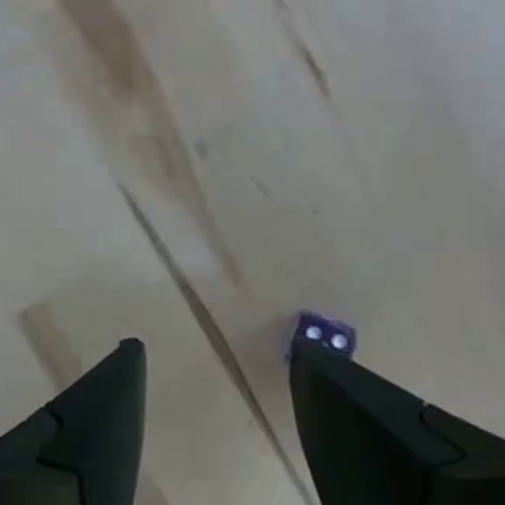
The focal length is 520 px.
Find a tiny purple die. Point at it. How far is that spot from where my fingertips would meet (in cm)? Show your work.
Where the fingertips would meet: at (230, 369), depth ~ 10.9 cm
Tiny purple die: at (335, 330), depth ~ 12.6 cm
Forward = object depth - fingertip depth = 12.6 - 10.9 = 1.7 cm
Right of the fingertips ~ 2.7 cm
Down from the fingertips ~ -0.7 cm
Distance = sqrt(forward**2 + right**2 + down**2) = sqrt(1.7**2 + 2.7**2 + (-0.7)**2) = 3.3 cm
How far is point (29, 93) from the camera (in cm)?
13.5
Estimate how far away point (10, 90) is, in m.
0.136
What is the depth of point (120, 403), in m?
0.078
